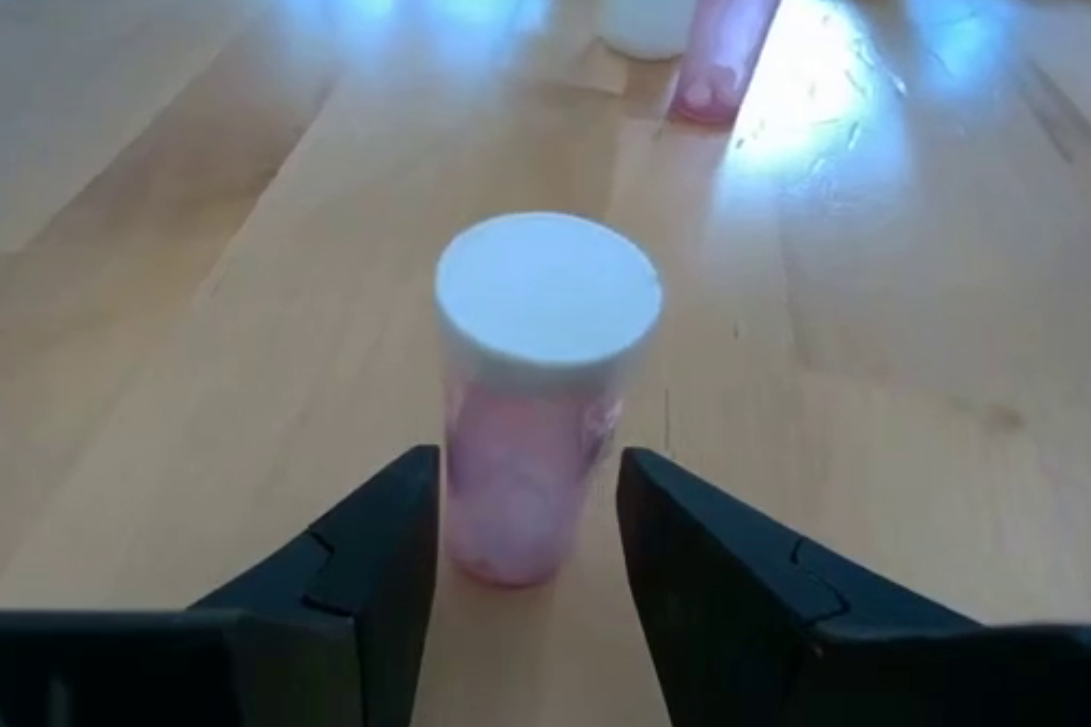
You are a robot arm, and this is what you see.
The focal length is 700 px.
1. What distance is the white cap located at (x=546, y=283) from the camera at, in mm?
Approx. 85 millimeters
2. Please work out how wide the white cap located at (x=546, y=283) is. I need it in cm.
Approx. 2.7 centimeters
